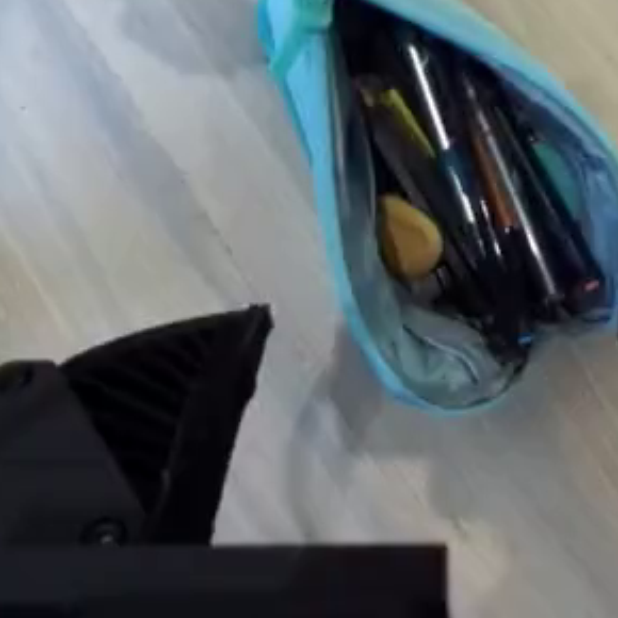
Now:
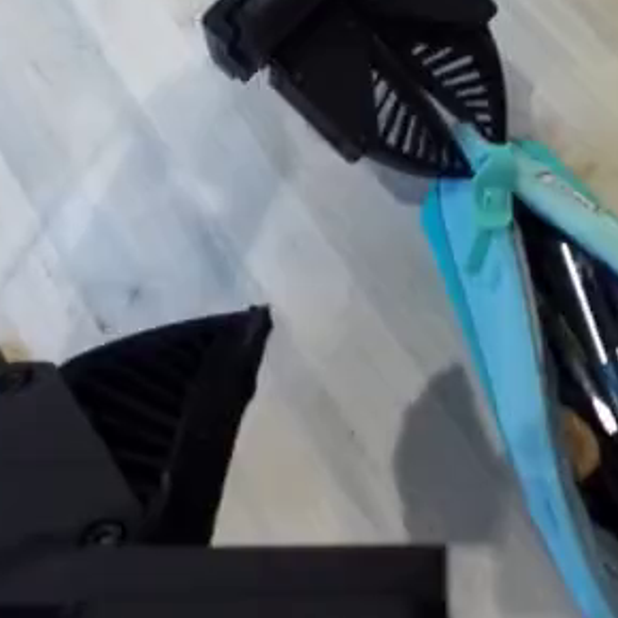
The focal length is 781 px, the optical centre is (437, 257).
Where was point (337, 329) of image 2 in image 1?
[189, 108]
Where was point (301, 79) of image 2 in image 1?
out of view
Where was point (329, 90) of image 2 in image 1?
out of view
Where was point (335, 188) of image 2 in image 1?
out of view
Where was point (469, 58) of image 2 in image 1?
out of view
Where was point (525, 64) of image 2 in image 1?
out of view
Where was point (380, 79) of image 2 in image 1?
out of view
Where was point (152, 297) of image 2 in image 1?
out of view
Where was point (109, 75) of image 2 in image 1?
out of view
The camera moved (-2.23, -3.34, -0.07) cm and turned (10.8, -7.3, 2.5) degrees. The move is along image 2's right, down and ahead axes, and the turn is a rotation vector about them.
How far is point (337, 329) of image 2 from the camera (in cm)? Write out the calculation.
Same point in image 1: (189, 108)
Lens distortion: small
Without the rotation = (189, 108) rotated by (-10.8, 7.3, -2.5) degrees = (295, 268)
Parallax in y = 268 - 329 = -61 px
Pixels from centre = 268 - 257 = 11 px
Depth = (focal length * move down - pixels from centre * move ahead) / parallax = (781 * (-3.34) - 11 * (-0.07)) / (-61) = (-2608.54 - (-0.77)) / (-61) = -2607.77 / (-61) = 42.8 cm
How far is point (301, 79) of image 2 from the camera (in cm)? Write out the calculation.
Same point in image 1: out of view, so can't triangulate
Depth ~ 30.8 cm
